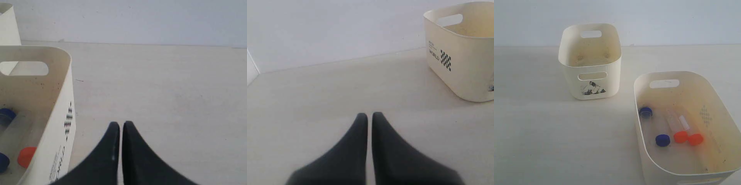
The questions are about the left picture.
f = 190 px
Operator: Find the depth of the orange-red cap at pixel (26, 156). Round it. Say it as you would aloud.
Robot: Twenty-eight centimetres.
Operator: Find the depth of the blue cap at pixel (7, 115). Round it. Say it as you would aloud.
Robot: Thirty-five centimetres.
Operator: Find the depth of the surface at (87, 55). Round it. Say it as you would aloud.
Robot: Fifty-nine centimetres.
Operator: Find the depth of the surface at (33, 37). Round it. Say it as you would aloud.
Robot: Sixty-seven centimetres.
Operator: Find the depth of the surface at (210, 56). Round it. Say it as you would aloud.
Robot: Sixty-one centimetres.
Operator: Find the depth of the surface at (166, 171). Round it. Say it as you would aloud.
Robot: Seven centimetres.
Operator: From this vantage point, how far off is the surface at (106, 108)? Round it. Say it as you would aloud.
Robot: Thirty-nine centimetres.
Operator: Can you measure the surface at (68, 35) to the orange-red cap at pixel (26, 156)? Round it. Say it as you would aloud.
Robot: Forty-seven centimetres.
